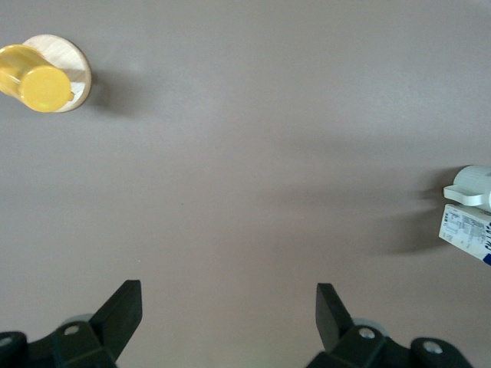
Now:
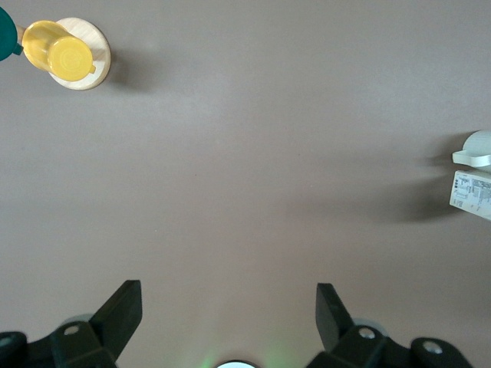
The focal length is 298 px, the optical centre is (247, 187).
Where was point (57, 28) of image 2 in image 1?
[33, 54]
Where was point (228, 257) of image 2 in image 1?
[214, 288]
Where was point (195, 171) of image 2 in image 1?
[181, 200]
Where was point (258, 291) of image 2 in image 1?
[246, 322]
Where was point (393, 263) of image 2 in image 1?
[382, 293]
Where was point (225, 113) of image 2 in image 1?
[214, 141]
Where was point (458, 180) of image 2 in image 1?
[448, 214]
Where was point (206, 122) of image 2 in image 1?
[194, 150]
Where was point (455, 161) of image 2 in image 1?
[446, 196]
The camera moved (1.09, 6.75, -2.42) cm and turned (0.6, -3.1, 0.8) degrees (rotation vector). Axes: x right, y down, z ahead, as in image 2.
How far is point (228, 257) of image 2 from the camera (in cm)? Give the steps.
Same point in image 1: (214, 288)
Lens distortion: small
Corrected for the turn = (214, 288) rotated by (-0.6, 3.1, -0.8) degrees = (232, 291)
Shift in y = 291 − 257 = 34 px
Pixels from centre = 291 − 187 = 104 px
Depth = (focal length × move down − pixels from centre × move ahead) / shift = (298 × 6.75 − 104 × (-2.42)) / 34 = (2011.5 − (-251.68)) / 34 = 2263.18 / 34 = 66.6 cm
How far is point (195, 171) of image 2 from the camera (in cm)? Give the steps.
Same point in image 1: (181, 200)
Lens distortion: small
Corrected for the turn = (181, 200) rotated by (-0.6, 3.1, -0.8) degrees = (198, 204)
Shift in y = 204 − 171 = 33 px
Pixels from centre = 204 − 187 = 17 px
Depth = (focal length × move down − pixels from centre × move ahead) / shift = (298 × 6.75 − 17 × (-2.42)) / 33 = (2011.5 − (-41.14)) / 33 = 2052.64 / 33 = 62.2 cm
